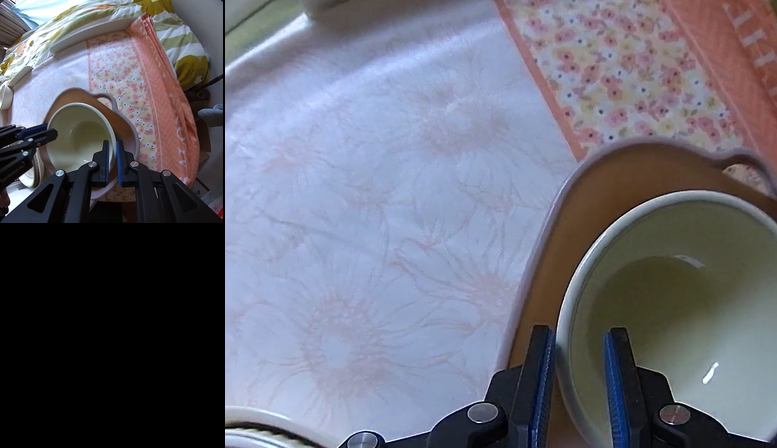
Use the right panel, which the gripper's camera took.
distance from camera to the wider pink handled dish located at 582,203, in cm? about 13.4 cm
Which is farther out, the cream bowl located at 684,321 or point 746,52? point 746,52
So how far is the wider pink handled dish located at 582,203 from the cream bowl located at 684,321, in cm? about 6.2 cm
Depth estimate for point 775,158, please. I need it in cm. about 20.9 cm
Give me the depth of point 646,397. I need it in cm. about 7.9 cm
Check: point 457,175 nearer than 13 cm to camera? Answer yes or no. no
